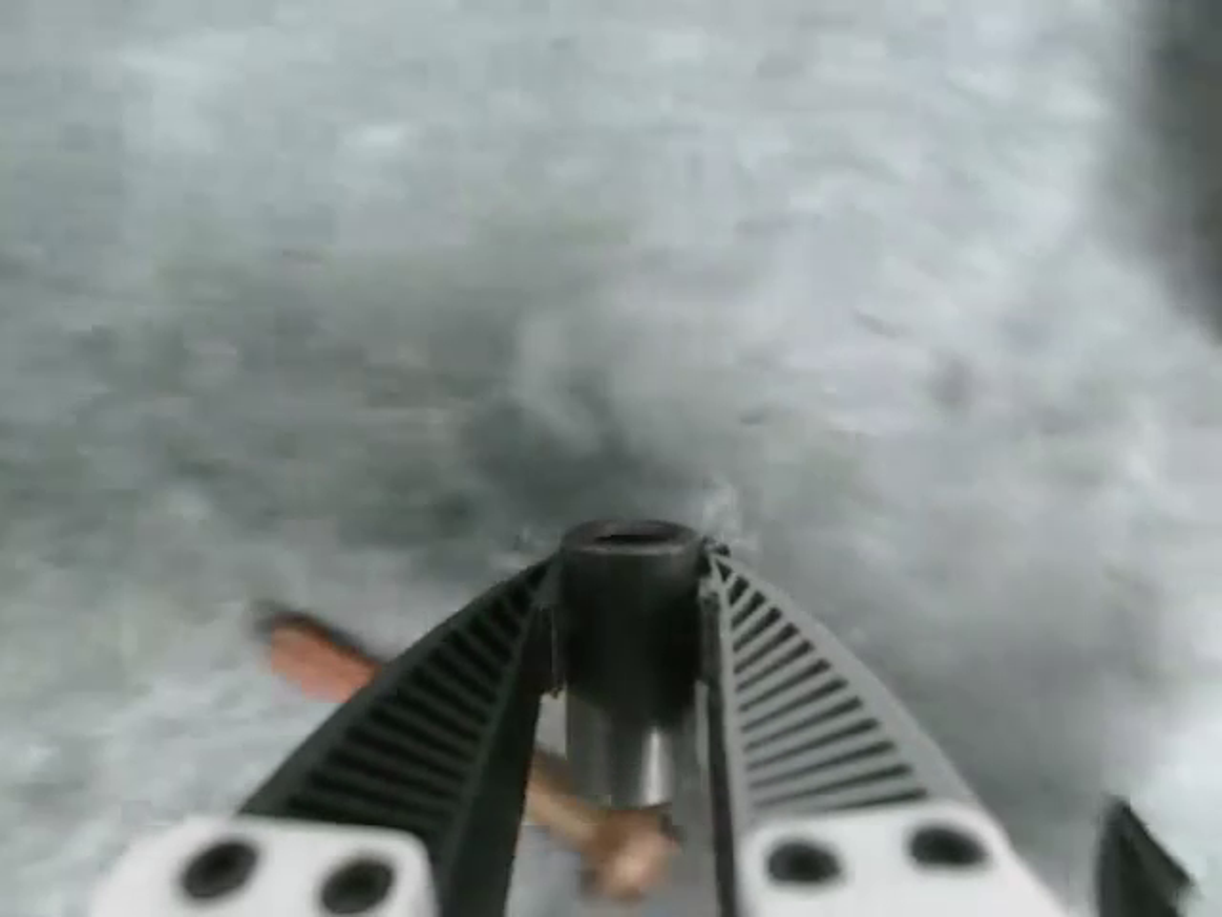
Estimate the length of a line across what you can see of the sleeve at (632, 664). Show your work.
Physical size ≈ 3.8 cm
Opposite edges: (632, 522), (632, 807)
Size in the image = 807 - 522 = 285 px
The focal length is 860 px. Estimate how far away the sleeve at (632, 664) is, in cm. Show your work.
Distance = focal length * physical size / size in the image = 860 * 3.8 / 285 = 11.5 cm
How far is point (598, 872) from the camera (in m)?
0.139
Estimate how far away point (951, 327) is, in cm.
14.5
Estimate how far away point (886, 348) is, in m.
0.144
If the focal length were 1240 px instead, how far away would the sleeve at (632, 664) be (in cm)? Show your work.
Distance = focal length * physical size / size in the image = 1240 * 3.8 / 285 = 16.5 cm
